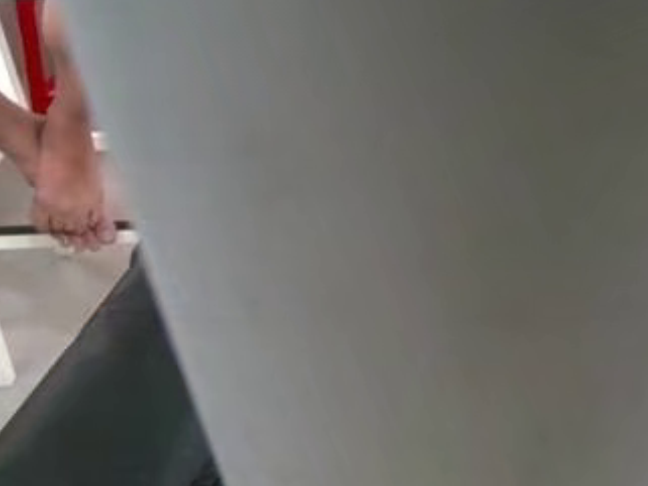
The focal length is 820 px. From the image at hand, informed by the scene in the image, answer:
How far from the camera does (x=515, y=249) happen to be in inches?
1.65

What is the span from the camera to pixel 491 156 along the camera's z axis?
4.0 cm

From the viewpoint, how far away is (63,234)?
1.163 metres

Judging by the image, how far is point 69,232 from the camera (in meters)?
1.153

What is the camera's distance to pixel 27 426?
307 millimetres

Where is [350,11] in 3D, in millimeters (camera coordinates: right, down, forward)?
(1, -11, 40)

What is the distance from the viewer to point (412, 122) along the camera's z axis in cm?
4.1

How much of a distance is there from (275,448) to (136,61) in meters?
0.026

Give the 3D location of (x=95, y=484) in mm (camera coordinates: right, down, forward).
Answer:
(-77, 83, 281)

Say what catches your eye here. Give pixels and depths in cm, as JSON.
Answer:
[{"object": "leg", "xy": [540, 253], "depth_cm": 4.2}]

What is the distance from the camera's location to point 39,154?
112.7cm

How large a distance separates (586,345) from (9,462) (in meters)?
0.287

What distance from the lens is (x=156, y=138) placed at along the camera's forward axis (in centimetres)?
4.9

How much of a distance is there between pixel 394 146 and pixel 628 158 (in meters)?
0.012
